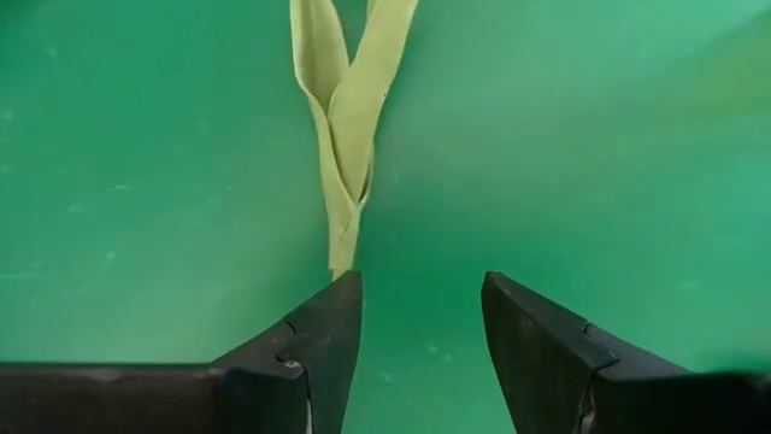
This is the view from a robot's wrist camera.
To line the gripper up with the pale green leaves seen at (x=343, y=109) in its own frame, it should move 3cm to the left and 5cm up.
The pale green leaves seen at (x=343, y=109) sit 7cm from the gripper's fingertips.
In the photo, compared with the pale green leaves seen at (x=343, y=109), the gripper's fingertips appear lower.
